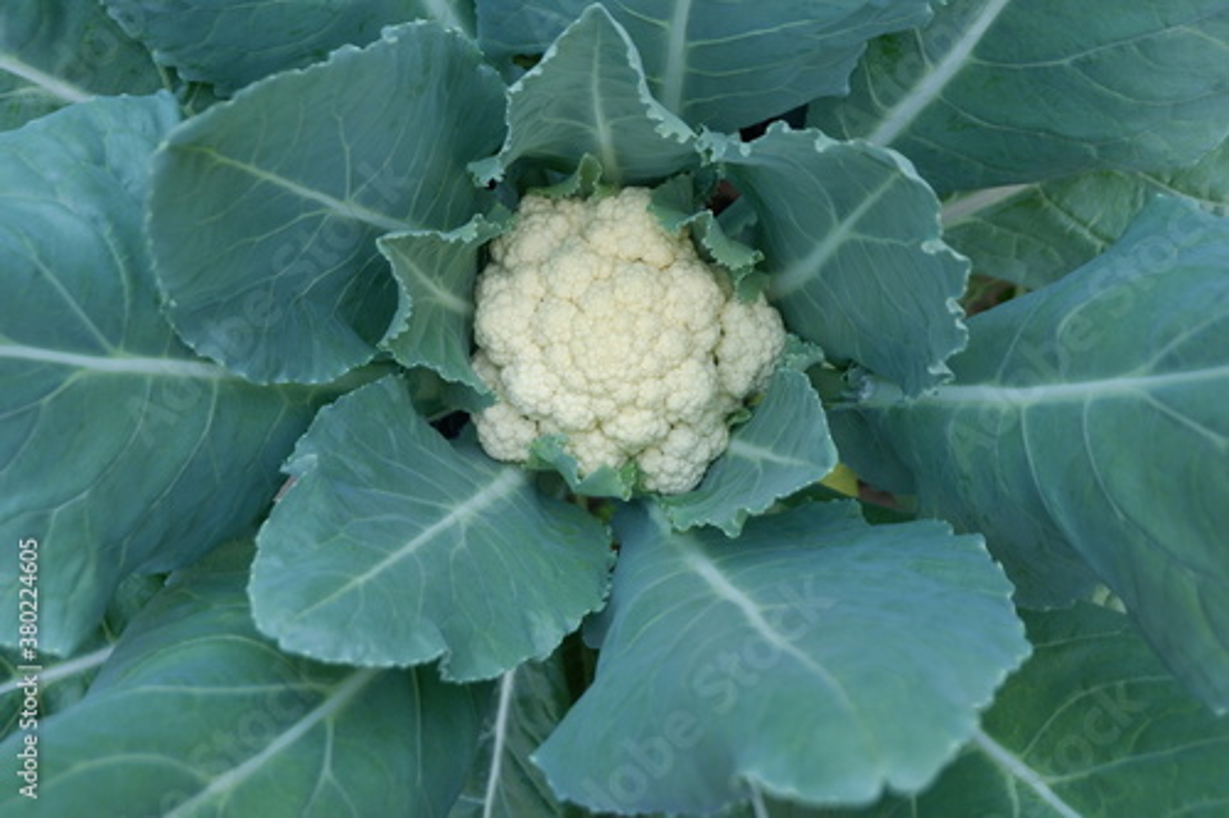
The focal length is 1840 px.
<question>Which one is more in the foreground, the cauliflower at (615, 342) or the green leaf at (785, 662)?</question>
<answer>The green leaf</answer>
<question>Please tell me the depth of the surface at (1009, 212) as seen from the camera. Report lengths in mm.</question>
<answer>Around 975 mm</answer>
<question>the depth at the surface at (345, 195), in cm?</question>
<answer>Around 78.6 cm</answer>
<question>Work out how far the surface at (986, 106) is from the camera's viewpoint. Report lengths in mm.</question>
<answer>Around 857 mm</answer>
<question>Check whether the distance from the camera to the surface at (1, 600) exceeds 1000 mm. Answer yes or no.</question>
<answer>No</answer>
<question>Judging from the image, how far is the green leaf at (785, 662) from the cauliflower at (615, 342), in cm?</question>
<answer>Around 22.3 cm</answer>
